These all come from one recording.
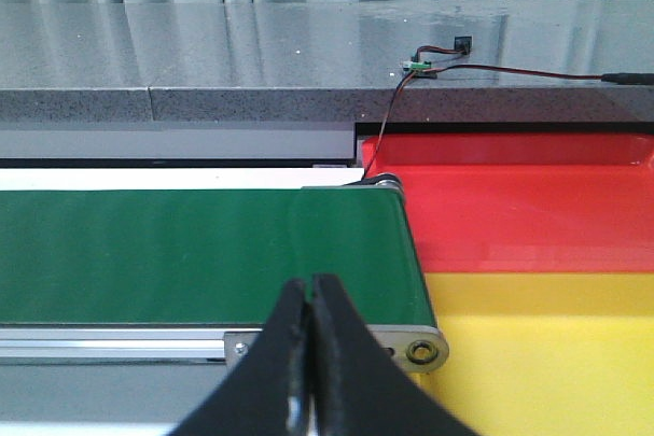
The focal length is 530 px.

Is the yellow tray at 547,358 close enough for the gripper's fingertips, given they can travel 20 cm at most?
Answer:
No
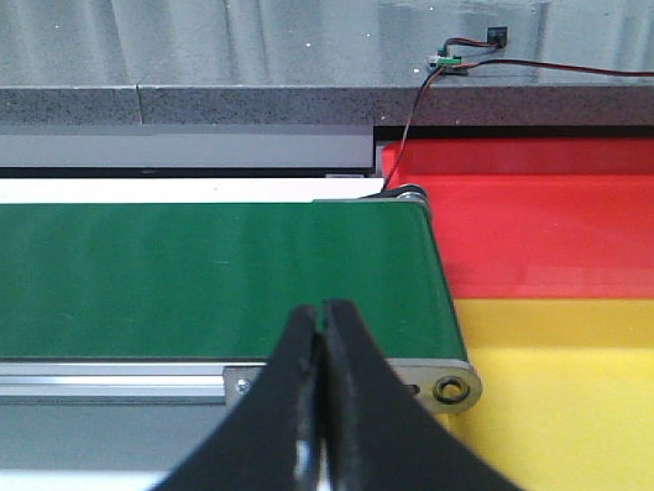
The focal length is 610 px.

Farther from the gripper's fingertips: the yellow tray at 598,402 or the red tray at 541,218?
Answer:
The red tray
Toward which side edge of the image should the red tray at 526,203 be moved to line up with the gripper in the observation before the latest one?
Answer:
Left
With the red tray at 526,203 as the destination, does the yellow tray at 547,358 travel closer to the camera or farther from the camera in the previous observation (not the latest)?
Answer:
Farther
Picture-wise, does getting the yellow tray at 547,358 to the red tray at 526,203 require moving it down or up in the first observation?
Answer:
Up
